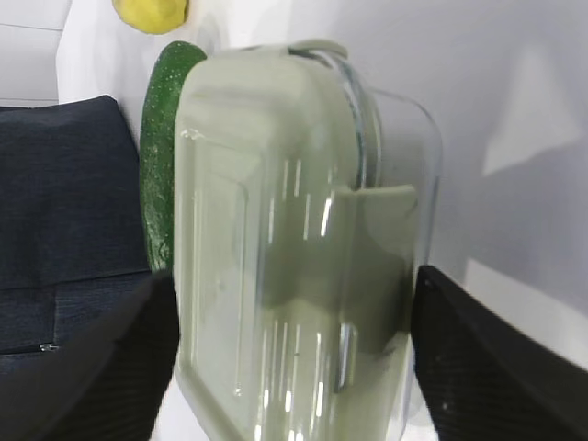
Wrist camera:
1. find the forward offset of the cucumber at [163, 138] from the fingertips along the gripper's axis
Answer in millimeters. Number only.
169
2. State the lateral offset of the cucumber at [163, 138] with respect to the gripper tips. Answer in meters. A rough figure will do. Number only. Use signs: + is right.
-0.07
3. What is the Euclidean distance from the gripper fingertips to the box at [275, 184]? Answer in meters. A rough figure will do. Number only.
0.03
